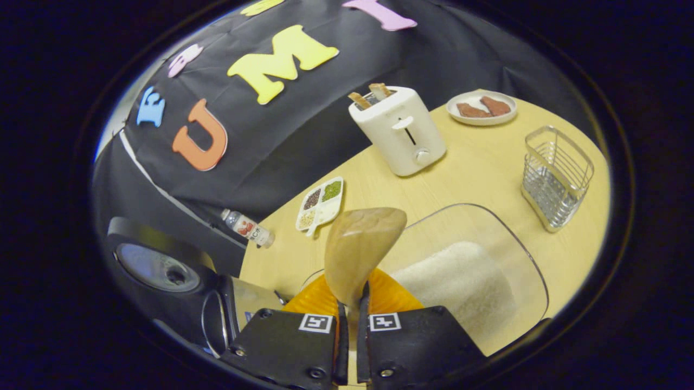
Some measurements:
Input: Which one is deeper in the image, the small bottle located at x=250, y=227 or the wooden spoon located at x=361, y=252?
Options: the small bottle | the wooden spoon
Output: the small bottle
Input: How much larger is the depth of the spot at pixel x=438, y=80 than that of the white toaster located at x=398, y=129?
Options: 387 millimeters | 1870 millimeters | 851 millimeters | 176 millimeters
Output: 176 millimeters
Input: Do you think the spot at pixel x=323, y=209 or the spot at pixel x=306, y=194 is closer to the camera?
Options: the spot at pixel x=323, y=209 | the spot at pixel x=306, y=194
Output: the spot at pixel x=323, y=209
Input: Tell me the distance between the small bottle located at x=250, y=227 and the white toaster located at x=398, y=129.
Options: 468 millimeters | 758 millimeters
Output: 468 millimeters
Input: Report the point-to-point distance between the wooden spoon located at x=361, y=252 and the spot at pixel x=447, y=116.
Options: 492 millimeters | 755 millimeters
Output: 492 millimeters
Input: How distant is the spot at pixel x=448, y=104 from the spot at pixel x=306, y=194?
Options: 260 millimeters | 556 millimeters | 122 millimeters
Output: 556 millimeters
